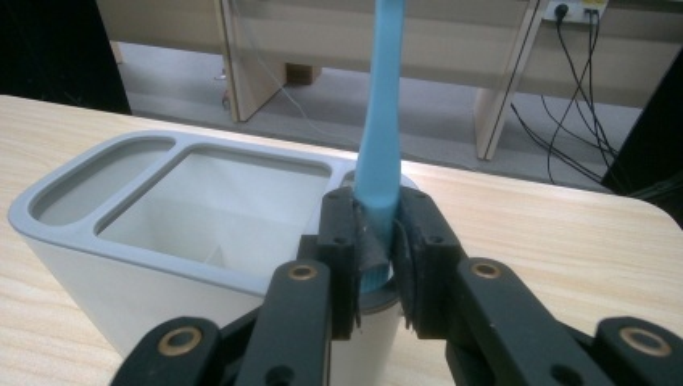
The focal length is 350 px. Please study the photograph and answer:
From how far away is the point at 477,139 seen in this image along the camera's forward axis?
1753mm

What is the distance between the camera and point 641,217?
0.314 m

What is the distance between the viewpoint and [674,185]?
1035 millimetres

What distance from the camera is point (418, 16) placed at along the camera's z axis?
1.338 m

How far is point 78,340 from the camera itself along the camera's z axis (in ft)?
0.680

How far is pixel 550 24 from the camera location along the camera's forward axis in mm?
1237

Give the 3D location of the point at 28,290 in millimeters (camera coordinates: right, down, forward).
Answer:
(-210, 66, 234)

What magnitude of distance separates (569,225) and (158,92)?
235.6cm

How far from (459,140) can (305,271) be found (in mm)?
1859

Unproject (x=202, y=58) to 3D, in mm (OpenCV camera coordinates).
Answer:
(-1046, -1012, 2629)

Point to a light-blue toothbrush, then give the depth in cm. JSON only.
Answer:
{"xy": [385, 121], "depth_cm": 8.9}

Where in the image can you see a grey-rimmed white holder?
[103,234]

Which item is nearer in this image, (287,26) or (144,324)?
(144,324)

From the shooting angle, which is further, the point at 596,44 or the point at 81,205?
the point at 596,44

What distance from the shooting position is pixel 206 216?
0.672ft

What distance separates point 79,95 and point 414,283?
1603mm

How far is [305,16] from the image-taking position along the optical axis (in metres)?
1.425

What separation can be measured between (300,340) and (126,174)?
160 millimetres

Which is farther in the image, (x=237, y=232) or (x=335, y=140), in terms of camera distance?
(x=335, y=140)
